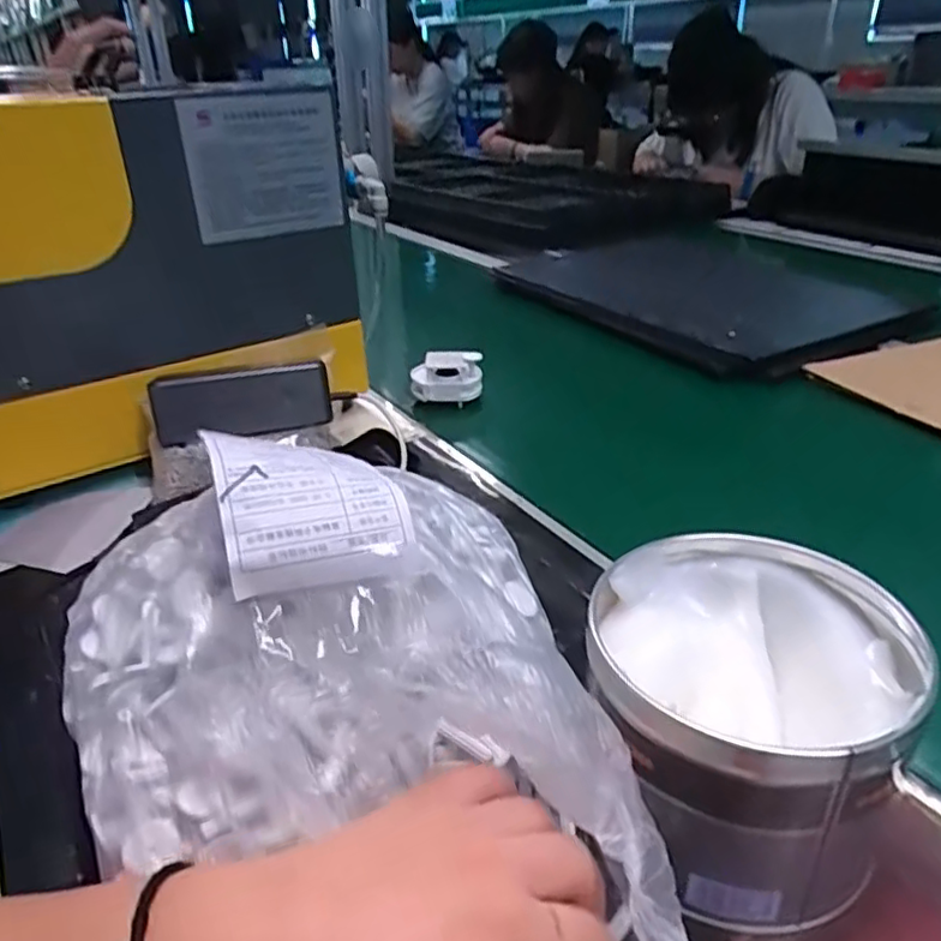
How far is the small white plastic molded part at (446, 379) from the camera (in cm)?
73.0
